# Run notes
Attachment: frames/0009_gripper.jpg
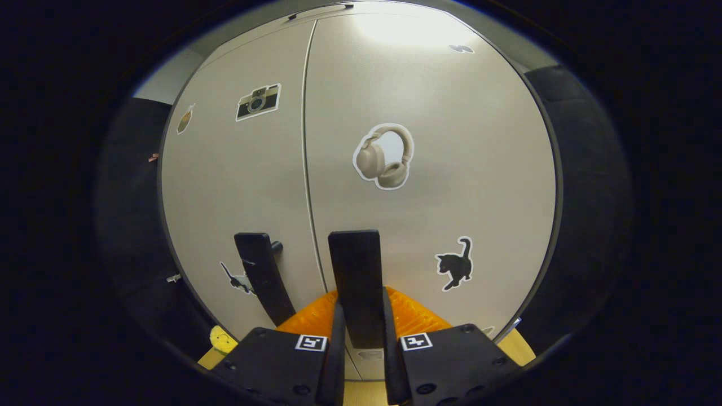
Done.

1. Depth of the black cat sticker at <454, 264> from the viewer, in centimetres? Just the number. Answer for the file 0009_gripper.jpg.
13.7
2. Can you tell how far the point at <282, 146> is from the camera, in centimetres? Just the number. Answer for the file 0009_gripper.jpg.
12.7
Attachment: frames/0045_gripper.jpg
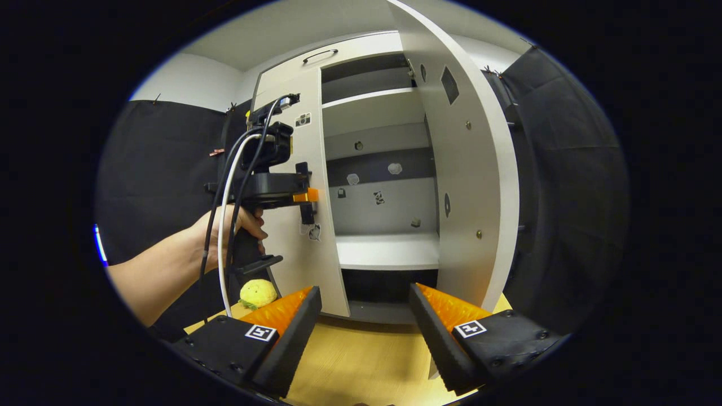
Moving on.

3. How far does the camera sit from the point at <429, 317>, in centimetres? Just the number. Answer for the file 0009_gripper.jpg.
8.0
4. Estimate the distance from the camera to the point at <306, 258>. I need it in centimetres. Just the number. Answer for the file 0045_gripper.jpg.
35.1
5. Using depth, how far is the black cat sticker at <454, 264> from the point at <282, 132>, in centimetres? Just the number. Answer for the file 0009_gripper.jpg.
19.3
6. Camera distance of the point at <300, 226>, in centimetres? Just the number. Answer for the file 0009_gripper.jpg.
13.7
